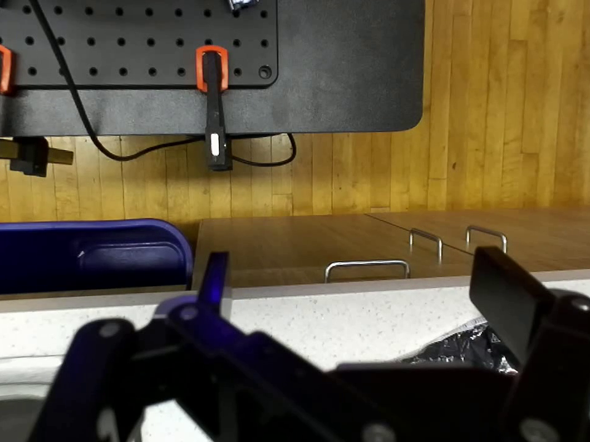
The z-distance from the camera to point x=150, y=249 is 893 millimetres.
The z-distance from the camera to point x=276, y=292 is 421 millimetres.
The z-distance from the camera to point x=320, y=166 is 1313 millimetres.
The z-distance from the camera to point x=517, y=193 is 1456 millimetres.
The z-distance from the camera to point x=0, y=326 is 365 millimetres.
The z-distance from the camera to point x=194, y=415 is 111 millimetres.
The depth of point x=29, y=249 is 793 millimetres.
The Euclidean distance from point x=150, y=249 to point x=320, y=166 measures 596 millimetres.
